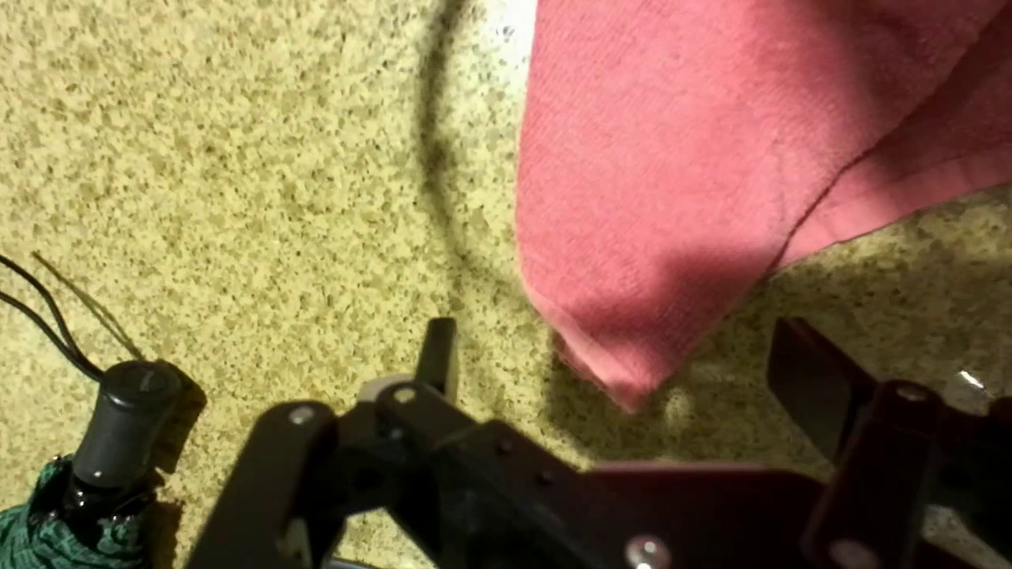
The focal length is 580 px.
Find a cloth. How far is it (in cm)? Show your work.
Position in the image: (656, 174)
Opposite edges: (517, 205), (930, 205)
Apparent span = 930 - 517 = 413 px
True span: about 14.5 cm
Depth = focal length * true span / apparent span = 580 * 14.5 / 413 = 20.4 cm
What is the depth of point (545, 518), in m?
0.077
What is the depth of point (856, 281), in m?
0.214
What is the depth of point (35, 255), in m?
0.313
